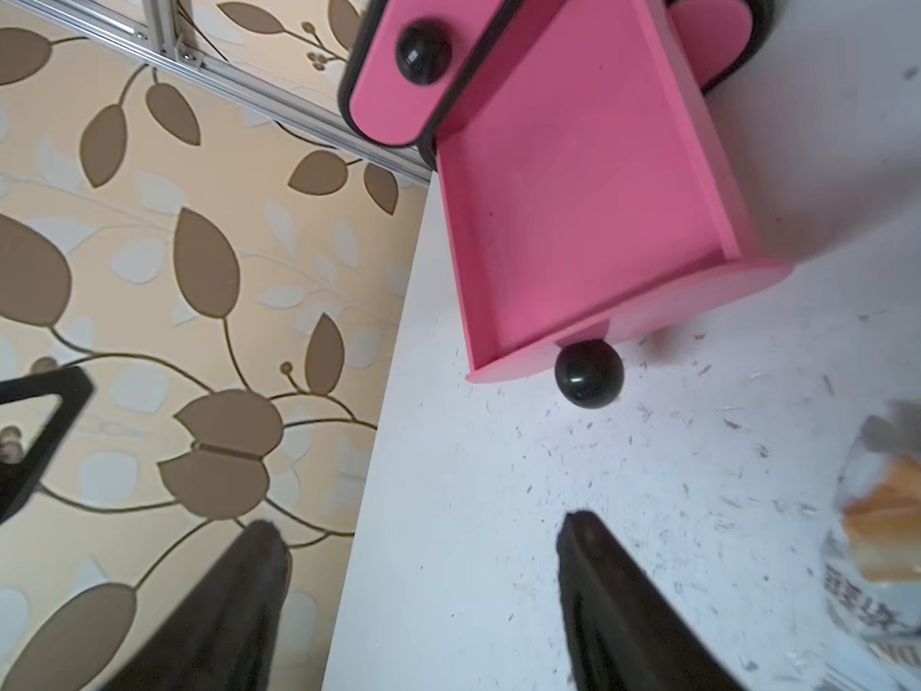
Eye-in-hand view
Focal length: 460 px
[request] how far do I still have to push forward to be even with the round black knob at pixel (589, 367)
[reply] 0.105 meters.
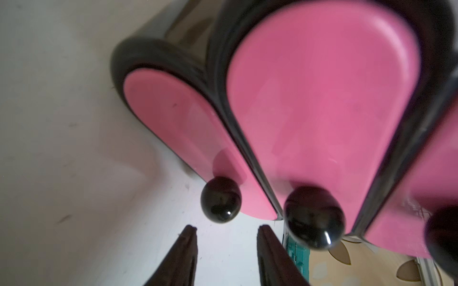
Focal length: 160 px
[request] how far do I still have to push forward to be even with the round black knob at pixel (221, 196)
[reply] 0.011 meters.
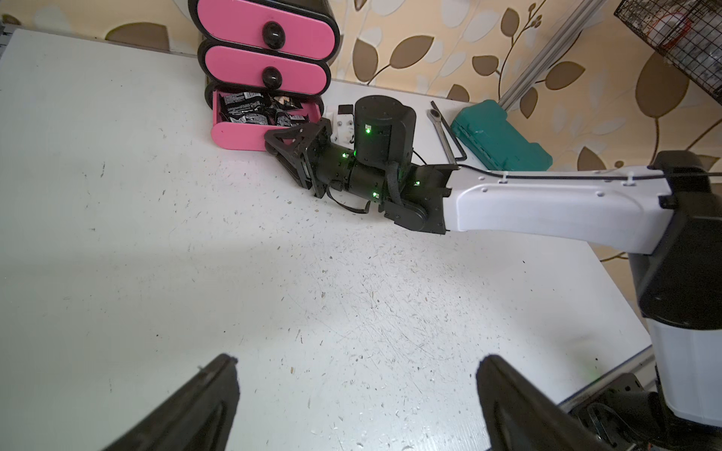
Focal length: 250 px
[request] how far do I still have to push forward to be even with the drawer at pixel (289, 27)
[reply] 0.366 meters.
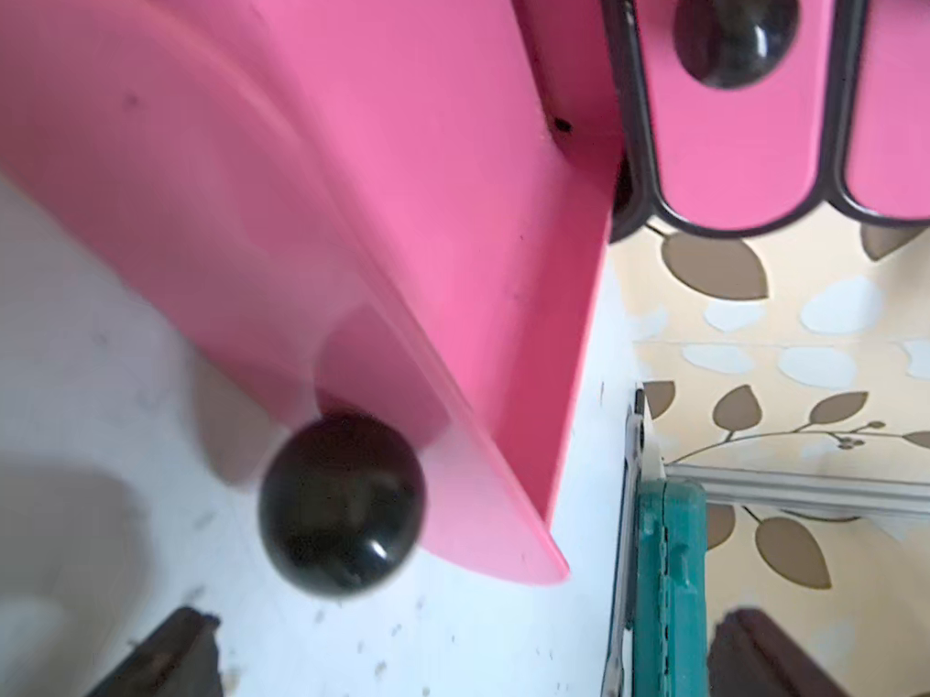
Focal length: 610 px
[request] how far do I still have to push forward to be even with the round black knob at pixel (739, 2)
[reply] 0.100 meters.
